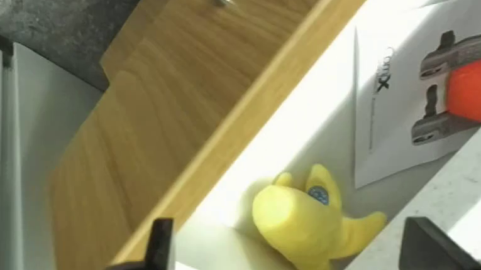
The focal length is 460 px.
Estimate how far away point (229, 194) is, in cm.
37.9
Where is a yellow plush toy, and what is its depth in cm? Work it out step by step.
Pixel: (304, 225)
Opposite edges: (282, 253), (338, 190)
Size in the image = √((338 - 282)² + (253 - 190)²) = 84 px
True size ≈ 7.3 cm
Depth = focal length · true size / size in the image = 460 · 7.3 / 84 = 40.0 cm
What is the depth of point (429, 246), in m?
0.14
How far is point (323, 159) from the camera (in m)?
0.39
